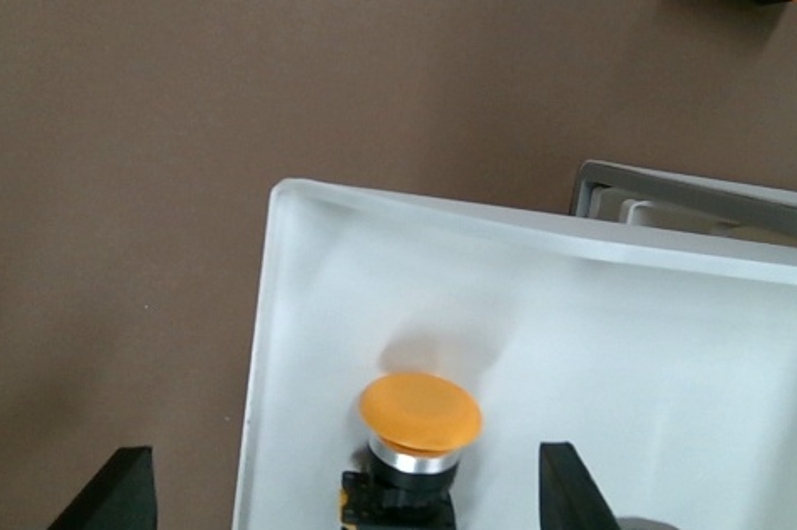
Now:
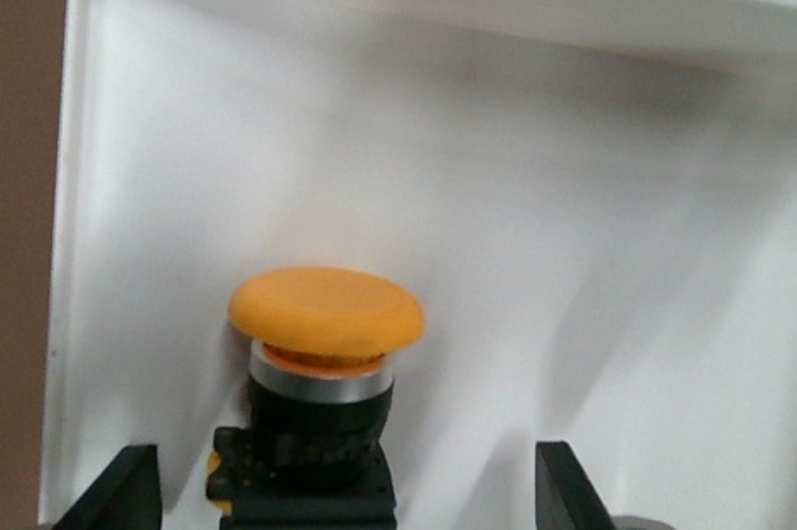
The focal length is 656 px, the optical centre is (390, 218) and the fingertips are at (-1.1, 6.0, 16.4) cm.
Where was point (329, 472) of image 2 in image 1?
[417, 512]
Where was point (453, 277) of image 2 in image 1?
[505, 379]
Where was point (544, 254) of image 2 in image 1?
[570, 365]
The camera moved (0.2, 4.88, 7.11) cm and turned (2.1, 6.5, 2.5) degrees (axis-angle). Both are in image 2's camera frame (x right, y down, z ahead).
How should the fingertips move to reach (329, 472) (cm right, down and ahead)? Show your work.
Match in image 1: (417, 512)
Lens distortion: small
Corrected for the turn = (417, 512) rotated by (-2.1, -6.5, -2.5) degrees = (356, 542)
Parallax in y = 542 - 472 = 70 px
Pixels from centre = 542 - 218 = 324 px
Depth = (focal length · move down - pixels from centre · move ahead) / parallax = (656 · 4.88 - 324 · 7.11) / 70 = (3201.28 - 2303.64) / 70 = 897.64 / 70 = 12.8 cm
Right of the camera = (x - centre x) · depth / focal length = (329 - 390) · 12.8 / 656 = -1.2 cm
Down from the camera = (y - centre y) · depth / focal length = (472 - 218) · 12.8 / 656 = 5.0 cm
From the fingertips = (right, down, depth) - fingertips = (-1.2, 5.0, 12.8) - (-1.1, 6.0, 16.4) = (-0.1, -1.0, -3.6) cm
If I closed now, would that point be between the fingertips? maybe
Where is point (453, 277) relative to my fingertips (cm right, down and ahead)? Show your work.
Match in image 1: (505, 379)
Lens distortion: small
Corrected for the turn = (505, 379) rotated by (-2.1, -6.5, -2.5) degrees = (438, 399)
Parallax in y = 399 - 277 = 122 px
Pixels from centre = 399 - 218 = 181 px
Depth = (focal length · move down - pixels from centre · move ahead) / parallax = (656 · 4.88 - 181 · 7.11) / 122 = (3201.28 - 1286.91) / 122 = 1914.37 / 122 = 15.7 cm
Right of the camera = (x - centre x) · depth / focal length = (453 - 390) · 15.7 / 656 = 1.5 cm
Down from the camera = (y - centre y) · depth / focal length = (277 - 218) · 15.7 / 656 = 1.4 cm
From the fingertips = (right, down, depth) - fingertips = (1.5, 1.4, 15.7) - (-1.1, 6.0, 16.4) = (2.6, -4.6, -0.7) cm
If I closed now, would that point be between the fingertips? no
